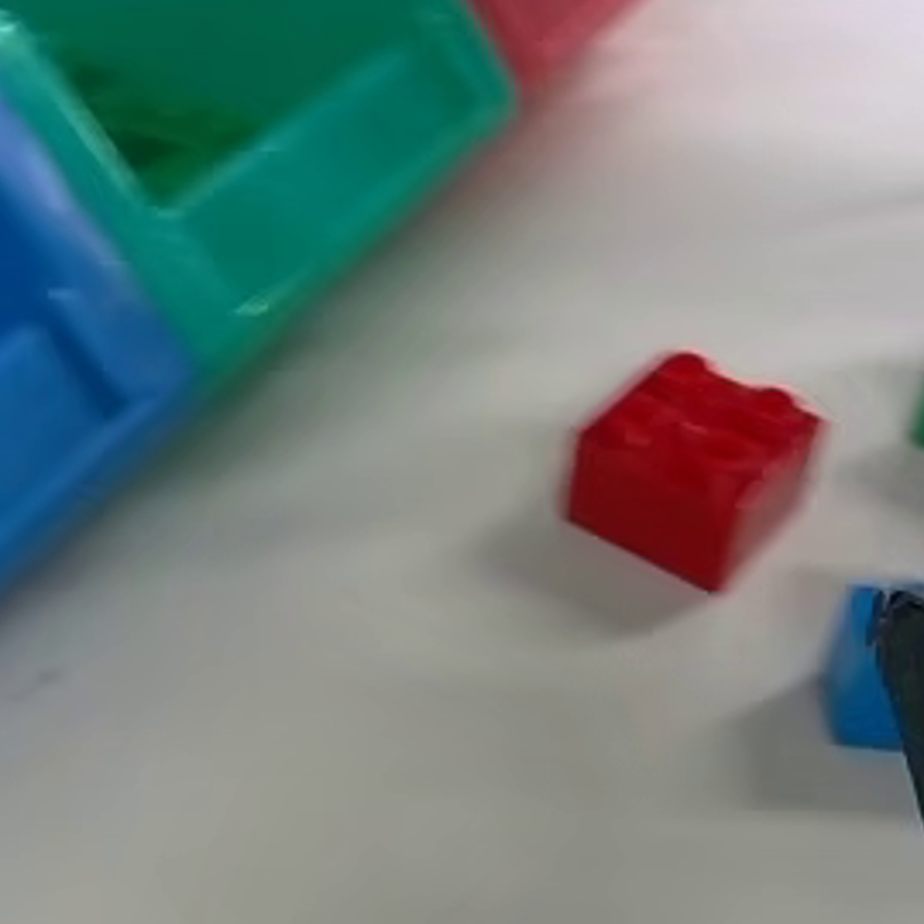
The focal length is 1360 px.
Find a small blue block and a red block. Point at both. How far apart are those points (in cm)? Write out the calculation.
Small blue block: at (853, 699), depth ≈ 20.0 cm
Red block: at (692, 465), depth ≈ 22.1 cm
Offset in the image plane ≈ 4.0 cm
Depth offset = 22.1 - 20.0 = 2.1 cm
Straight-line distance = √(offset in the image plane² + depth offset²) = √(4.0² + 2.1²) = 4.5 cm
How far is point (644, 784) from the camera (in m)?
0.200
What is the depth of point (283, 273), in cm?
24.1
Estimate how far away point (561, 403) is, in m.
0.266
